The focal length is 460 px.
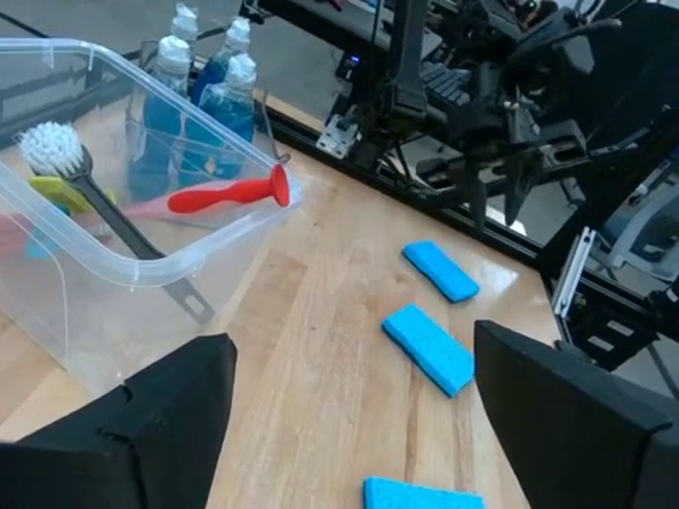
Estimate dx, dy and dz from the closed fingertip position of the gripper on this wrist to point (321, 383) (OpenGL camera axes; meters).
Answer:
(-0.019, -0.097, -0.302)

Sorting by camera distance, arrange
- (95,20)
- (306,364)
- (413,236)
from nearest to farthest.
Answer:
(306,364)
(413,236)
(95,20)

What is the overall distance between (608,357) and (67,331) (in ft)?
2.926

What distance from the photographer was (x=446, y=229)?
0.779m

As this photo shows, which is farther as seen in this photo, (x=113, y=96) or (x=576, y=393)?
(x=113, y=96)

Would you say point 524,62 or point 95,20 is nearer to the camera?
point 524,62

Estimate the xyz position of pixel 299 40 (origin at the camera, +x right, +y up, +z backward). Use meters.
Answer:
(-0.343, 1.788, -3.808)

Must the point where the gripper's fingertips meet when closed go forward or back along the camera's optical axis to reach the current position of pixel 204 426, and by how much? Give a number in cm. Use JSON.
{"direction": "back", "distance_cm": 2.8}

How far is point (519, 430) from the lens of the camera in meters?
0.088

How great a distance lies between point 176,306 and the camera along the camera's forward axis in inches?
12.04

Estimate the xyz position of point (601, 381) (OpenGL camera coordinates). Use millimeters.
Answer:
(42, -20, -75)

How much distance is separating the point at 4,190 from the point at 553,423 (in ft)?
0.837

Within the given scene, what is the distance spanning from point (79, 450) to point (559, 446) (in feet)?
0.235

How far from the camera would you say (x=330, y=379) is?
16.56 inches

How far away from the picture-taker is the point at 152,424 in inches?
2.45

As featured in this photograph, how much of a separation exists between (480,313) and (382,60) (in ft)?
2.252

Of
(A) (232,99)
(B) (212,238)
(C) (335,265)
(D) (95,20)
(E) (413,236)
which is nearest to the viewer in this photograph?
(B) (212,238)

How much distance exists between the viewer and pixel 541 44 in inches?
19.88

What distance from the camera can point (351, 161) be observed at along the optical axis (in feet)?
2.557

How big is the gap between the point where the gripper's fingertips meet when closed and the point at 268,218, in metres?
0.207

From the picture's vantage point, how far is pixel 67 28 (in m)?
2.780

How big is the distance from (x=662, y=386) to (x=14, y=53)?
3223 millimetres

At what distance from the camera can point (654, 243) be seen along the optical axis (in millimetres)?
2409

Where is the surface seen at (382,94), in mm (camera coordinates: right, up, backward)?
(64, 244, -705)

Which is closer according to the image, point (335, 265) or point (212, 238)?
point (212, 238)

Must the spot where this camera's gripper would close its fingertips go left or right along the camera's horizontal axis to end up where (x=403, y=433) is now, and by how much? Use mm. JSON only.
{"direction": "right", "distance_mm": 55}

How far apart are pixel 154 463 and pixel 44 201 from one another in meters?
0.211
